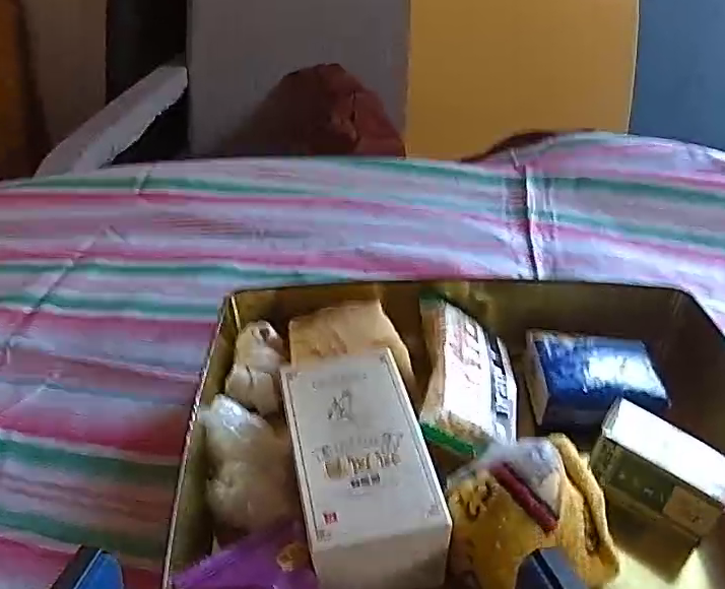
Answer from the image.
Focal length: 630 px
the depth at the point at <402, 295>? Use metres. 0.350 m
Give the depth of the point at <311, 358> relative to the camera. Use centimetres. 30.5 cm
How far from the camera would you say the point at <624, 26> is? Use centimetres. 90.9 cm
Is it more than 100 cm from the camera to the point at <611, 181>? No
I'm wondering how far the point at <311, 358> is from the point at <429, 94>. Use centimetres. 79.2 cm
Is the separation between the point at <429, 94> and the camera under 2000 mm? Yes
